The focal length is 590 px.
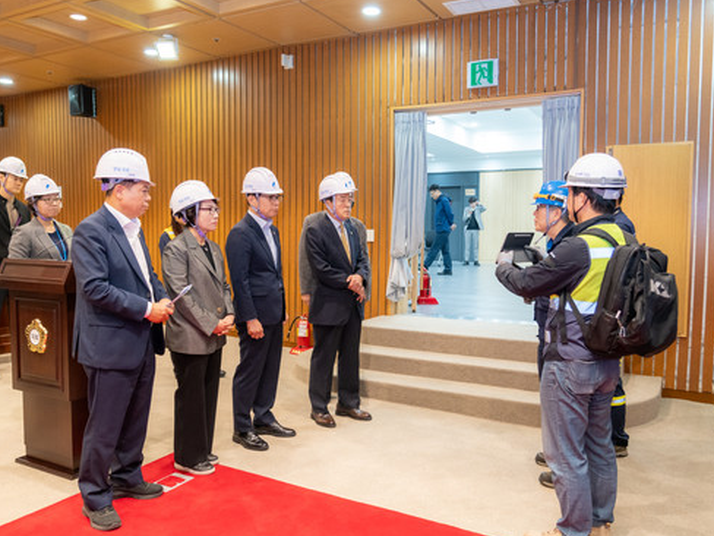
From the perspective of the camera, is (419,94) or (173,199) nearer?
(173,199)

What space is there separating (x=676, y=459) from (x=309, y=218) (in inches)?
117

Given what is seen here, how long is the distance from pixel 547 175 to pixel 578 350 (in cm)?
366

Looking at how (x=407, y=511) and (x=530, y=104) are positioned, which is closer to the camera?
(x=407, y=511)

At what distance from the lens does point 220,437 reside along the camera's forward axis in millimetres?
4151

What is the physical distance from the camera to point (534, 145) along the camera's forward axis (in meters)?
14.6

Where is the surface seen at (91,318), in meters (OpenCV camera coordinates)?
(-1.26, 0.24, 2.81)

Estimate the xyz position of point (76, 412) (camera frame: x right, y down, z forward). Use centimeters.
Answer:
(-159, 82, 335)

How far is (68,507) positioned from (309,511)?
1.24 metres

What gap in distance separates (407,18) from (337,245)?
10.7 feet

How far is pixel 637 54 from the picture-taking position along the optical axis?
215 inches

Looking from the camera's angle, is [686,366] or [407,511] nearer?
[407,511]

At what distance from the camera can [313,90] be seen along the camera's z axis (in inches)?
286

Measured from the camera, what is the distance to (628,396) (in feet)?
15.4

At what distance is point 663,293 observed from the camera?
90.7 inches

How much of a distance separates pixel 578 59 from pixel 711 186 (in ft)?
5.58

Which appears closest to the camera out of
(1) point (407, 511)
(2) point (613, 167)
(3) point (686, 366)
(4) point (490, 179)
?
(2) point (613, 167)

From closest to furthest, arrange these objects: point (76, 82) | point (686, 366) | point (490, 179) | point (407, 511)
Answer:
point (407, 511) → point (686, 366) → point (76, 82) → point (490, 179)

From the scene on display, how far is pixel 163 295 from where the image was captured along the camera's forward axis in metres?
3.19

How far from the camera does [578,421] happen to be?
2.55m

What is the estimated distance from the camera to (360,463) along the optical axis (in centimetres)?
372

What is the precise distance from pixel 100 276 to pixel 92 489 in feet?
3.49

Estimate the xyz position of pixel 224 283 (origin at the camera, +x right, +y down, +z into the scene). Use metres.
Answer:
(-0.79, 0.09, 3.55)
